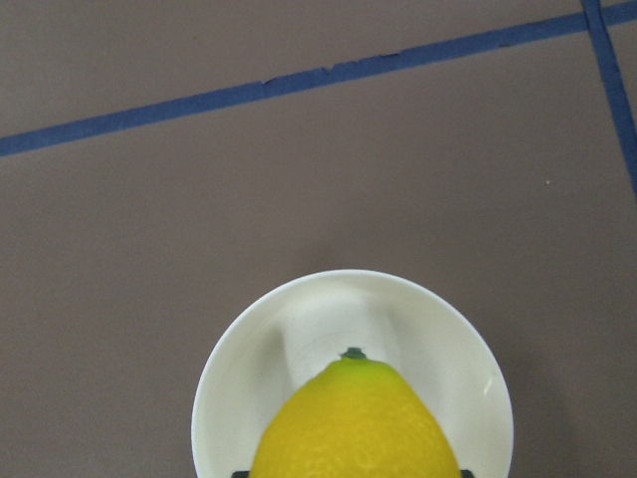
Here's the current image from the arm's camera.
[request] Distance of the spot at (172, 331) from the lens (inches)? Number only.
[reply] 8.8
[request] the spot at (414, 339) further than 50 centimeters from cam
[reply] No
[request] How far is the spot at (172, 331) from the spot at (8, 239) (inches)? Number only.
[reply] 3.8
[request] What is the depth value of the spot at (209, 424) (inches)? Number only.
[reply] 7.3
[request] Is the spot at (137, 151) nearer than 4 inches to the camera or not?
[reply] No
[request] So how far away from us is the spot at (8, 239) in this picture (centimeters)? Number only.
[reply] 23.0
